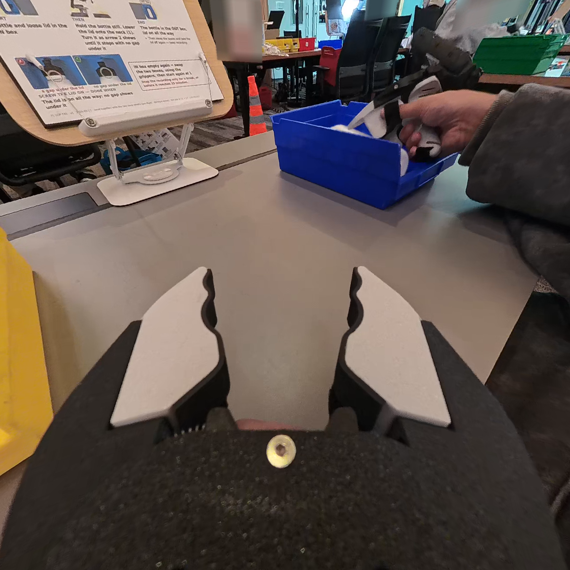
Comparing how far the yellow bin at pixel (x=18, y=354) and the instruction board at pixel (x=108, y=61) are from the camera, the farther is the instruction board.
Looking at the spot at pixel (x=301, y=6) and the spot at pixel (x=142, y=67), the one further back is the spot at pixel (x=301, y=6).
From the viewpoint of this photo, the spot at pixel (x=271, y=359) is 21.8cm away.
